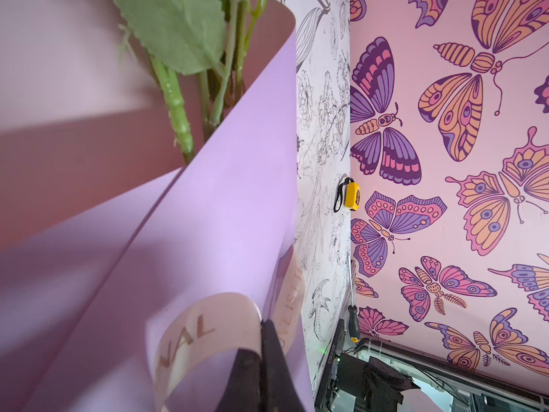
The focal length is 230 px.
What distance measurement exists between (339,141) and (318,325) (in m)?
0.330

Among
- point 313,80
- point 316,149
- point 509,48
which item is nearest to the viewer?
point 313,80

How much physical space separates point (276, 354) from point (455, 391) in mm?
947

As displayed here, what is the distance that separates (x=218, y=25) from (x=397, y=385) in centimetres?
53.3

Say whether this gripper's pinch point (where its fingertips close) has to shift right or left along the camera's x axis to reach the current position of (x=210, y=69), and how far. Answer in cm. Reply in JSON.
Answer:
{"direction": "left", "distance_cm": 1.9}

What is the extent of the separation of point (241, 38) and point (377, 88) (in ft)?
1.824

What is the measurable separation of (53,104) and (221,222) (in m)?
0.071

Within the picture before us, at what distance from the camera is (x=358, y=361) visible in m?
0.483

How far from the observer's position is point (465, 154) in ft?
1.756

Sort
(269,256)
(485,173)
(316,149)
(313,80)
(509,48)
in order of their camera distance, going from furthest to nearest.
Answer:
1. (485,173)
2. (509,48)
3. (316,149)
4. (313,80)
5. (269,256)

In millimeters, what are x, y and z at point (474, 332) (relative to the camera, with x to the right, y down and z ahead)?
(537, 320, 671)

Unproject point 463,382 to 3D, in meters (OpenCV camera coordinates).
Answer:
(0.532, 0.465, 0.703)

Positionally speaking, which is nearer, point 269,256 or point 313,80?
point 269,256

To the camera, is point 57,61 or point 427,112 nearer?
point 57,61

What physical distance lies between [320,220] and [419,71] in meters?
0.398

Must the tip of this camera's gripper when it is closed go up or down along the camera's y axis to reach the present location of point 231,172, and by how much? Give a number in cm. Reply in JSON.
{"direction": "up", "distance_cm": 6.3}

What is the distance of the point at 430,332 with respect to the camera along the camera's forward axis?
728 millimetres

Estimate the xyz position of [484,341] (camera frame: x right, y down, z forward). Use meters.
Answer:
(0.559, 0.339, 0.667)

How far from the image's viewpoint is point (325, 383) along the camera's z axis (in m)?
0.457

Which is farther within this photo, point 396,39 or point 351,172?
point 351,172

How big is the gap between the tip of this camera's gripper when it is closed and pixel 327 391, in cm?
47.7

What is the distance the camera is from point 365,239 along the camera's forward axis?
0.712 meters

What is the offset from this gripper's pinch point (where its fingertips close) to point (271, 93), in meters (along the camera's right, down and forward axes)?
(0.005, -0.105, 0.027)

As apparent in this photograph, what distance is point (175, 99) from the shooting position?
86 mm

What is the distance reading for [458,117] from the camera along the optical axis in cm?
51.8

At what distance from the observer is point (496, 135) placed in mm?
503

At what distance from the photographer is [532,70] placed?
450 mm
